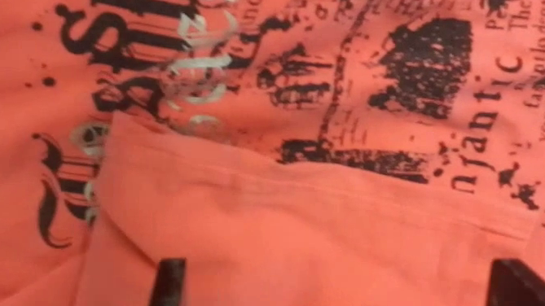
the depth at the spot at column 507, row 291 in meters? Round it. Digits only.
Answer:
0.15
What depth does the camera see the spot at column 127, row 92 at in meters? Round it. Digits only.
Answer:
0.25
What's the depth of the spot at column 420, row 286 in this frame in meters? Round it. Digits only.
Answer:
0.25
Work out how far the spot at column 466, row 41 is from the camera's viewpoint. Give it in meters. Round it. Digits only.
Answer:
0.26
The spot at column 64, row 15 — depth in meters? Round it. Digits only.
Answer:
0.25
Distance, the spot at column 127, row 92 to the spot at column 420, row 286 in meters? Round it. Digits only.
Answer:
0.15
